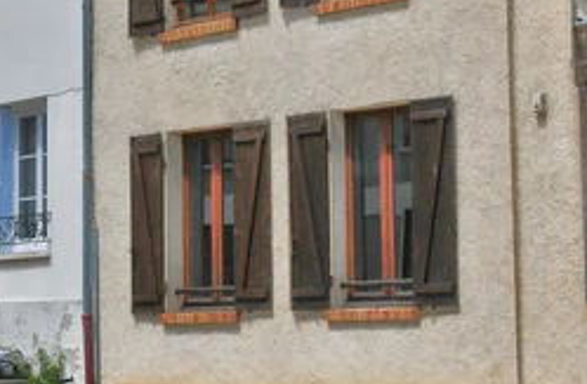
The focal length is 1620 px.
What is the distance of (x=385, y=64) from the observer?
46.3 feet

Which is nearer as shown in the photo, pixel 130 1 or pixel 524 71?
pixel 524 71

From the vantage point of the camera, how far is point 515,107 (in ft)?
43.5

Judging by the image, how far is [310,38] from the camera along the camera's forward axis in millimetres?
14694

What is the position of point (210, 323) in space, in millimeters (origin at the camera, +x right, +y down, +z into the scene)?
(-785, 1254, 15398)

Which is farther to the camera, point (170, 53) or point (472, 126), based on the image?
point (170, 53)

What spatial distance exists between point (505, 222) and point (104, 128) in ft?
16.4

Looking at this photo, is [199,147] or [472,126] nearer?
[472,126]

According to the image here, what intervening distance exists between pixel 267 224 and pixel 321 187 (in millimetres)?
762

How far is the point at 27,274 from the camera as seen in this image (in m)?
17.3

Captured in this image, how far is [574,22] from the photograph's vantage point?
508 inches

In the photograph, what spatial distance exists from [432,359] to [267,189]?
7.87ft

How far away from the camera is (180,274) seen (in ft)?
52.2

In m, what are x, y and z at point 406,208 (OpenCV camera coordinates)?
(0.97, 0.14, 14.10)

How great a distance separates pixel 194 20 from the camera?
15860 mm

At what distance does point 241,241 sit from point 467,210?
2.59m

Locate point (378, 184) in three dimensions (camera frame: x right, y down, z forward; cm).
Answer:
(74, -6, 1435)

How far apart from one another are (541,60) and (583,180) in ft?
3.46

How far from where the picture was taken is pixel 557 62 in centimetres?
1298

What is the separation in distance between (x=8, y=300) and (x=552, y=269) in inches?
274

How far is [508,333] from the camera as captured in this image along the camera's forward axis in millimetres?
13154
